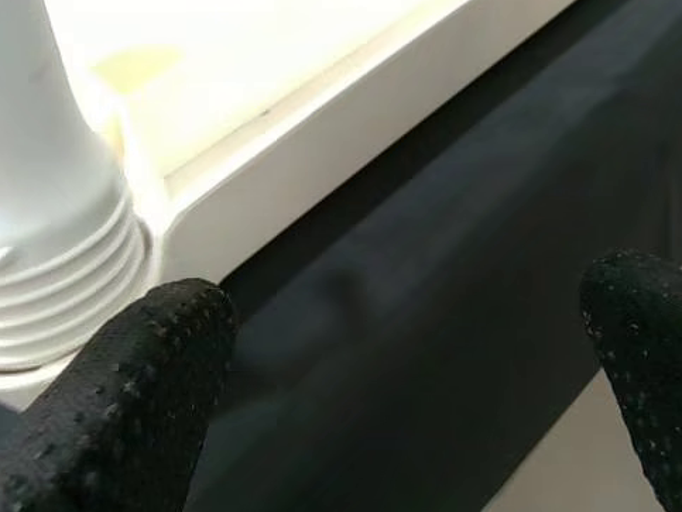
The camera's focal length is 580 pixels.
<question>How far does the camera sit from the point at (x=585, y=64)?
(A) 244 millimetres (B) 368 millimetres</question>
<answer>A</answer>
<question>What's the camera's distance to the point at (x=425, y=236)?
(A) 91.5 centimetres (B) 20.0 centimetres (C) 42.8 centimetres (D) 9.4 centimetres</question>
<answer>B</answer>
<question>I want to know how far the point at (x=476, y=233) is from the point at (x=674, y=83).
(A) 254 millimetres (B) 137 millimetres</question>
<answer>B</answer>
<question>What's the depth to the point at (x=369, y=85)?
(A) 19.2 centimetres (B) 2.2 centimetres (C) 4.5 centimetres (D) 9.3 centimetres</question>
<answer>A</answer>
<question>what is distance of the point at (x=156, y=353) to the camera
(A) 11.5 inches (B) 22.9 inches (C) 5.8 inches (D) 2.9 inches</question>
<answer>D</answer>
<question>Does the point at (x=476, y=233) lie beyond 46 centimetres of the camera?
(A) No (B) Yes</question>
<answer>A</answer>
